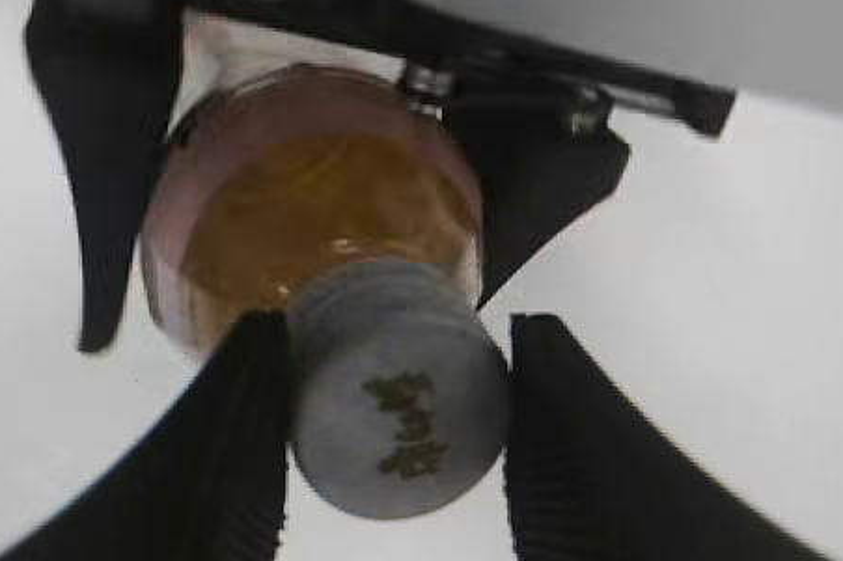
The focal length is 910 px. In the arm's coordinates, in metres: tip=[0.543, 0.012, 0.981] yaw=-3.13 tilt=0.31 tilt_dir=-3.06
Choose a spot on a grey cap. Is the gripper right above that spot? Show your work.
Grey cap: pixel (401, 416)
Where the gripper would land: (402, 390)
Gap right in the image ~ -0.004 m
Gap up in the image ~ 0.004 m
Image right, in the arm's axes = (cos(yaw), sin(yaw)) = (cos(-3.13), sin(-3.13)) = (-1.000, -0.012)
Image up, in the arm's axes = (-sin(yaw), cos(yaw)) = (0.012, -1.000)
Move = gap right * image right + gap up * image up = -0.004 * (-1.000, -0.012) + 0.004 * (0.012, -1.000) = (0.004, -0.004) m
Goal = tip + move = (0.543, 0.012) + (0.004, -0.004) = (0.547, 0.008) m
Distance to move = sqrt(0.004**2 + (-0.004)**2) = 0.006 m
Lined up (within 0.02 m)? 0.006 < 0.02, so yes
